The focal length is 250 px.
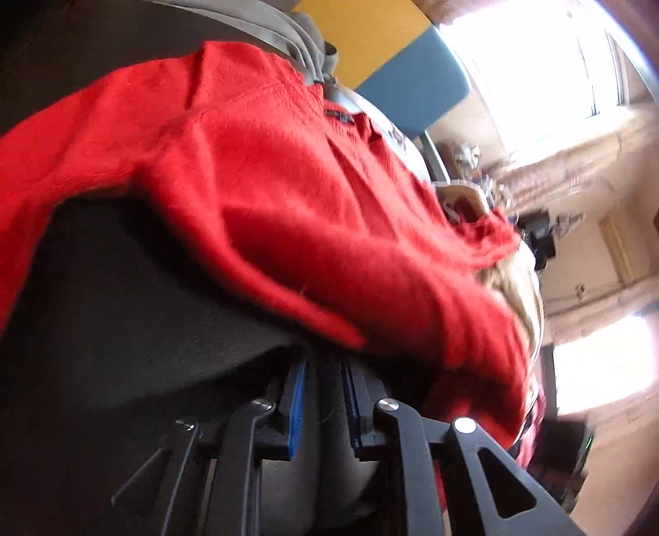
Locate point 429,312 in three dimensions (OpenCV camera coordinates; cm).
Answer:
(5.3, 1.3, 12.2)

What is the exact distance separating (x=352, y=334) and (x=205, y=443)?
0.284 ft

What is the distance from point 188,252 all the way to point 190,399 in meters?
0.069

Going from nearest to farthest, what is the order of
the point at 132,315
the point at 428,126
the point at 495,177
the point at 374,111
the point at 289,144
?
1. the point at 132,315
2. the point at 289,144
3. the point at 374,111
4. the point at 428,126
5. the point at 495,177

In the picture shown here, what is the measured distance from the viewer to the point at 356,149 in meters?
0.232

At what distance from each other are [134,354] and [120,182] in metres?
0.081

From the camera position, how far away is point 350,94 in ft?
2.054

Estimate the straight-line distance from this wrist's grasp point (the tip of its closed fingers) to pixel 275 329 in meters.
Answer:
0.029

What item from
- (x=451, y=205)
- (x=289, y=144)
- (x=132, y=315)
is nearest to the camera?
(x=132, y=315)

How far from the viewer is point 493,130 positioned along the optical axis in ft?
3.532

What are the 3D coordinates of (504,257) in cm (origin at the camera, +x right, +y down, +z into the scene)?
(34.6, -5.7, 40.0)

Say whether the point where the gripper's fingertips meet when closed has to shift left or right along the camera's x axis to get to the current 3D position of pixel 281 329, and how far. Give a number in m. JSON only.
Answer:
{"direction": "left", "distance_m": 0.023}

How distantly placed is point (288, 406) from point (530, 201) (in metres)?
1.940

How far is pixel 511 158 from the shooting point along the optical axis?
3.983 feet

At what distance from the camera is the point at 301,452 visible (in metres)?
0.117

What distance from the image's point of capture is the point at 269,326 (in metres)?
0.130

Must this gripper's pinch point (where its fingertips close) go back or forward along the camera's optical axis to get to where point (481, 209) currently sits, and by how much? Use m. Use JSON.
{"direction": "forward", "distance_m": 0.328}

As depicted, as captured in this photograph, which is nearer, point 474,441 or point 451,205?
point 474,441

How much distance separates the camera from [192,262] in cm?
11.1

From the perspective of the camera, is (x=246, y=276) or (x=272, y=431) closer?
(x=272, y=431)

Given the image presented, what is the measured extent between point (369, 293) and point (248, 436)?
3.16 inches

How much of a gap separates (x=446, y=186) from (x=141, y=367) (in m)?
0.640

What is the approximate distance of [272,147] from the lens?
0.128m

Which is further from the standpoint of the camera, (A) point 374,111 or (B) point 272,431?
(A) point 374,111

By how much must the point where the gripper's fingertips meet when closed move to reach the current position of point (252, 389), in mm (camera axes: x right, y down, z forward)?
(-35, 14, -18)

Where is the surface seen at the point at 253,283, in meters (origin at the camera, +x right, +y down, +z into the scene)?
(-0.031, -0.002, 0.108)

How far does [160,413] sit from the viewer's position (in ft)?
0.262
